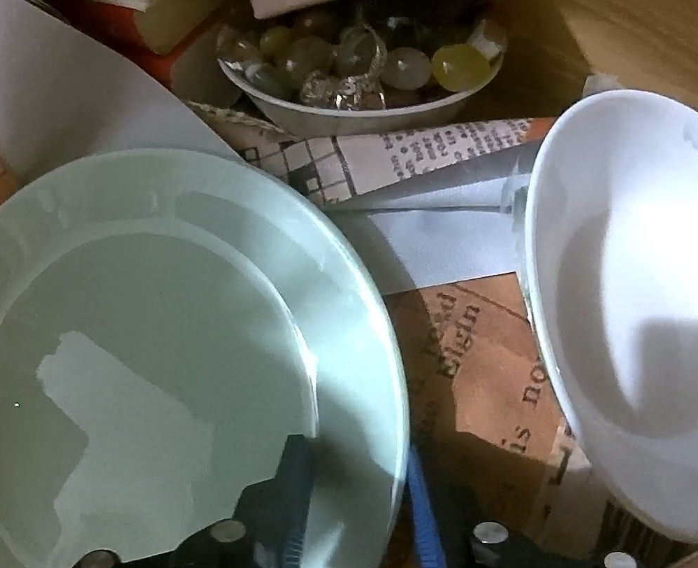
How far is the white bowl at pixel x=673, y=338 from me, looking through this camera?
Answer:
13.4cm
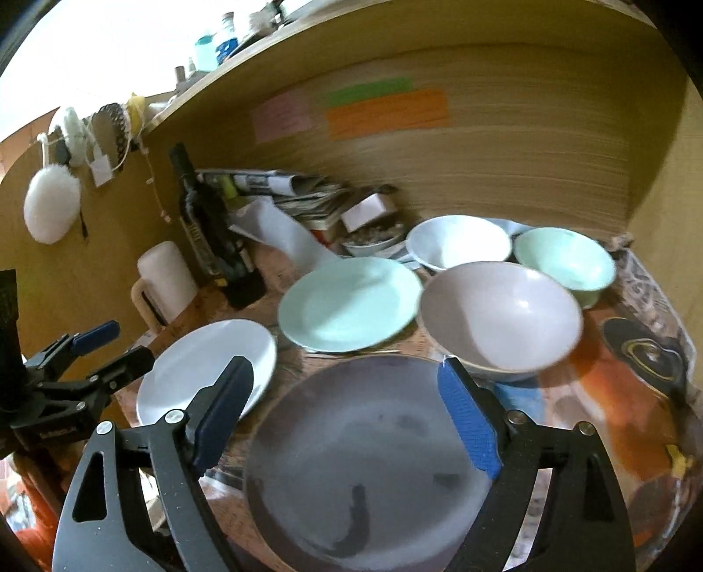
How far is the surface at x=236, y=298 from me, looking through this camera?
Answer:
42.1cm
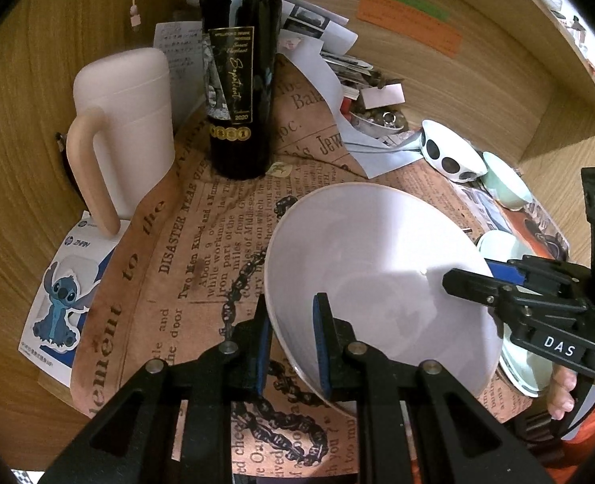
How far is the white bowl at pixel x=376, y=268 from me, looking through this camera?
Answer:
18.1cm
